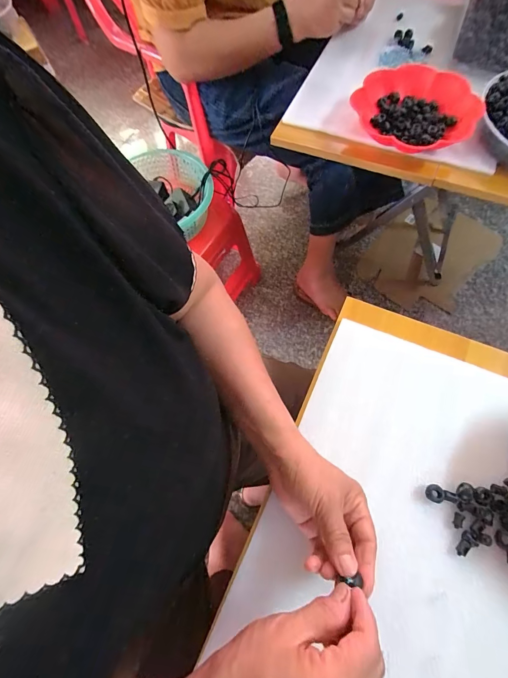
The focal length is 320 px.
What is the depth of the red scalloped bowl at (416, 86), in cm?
54.5
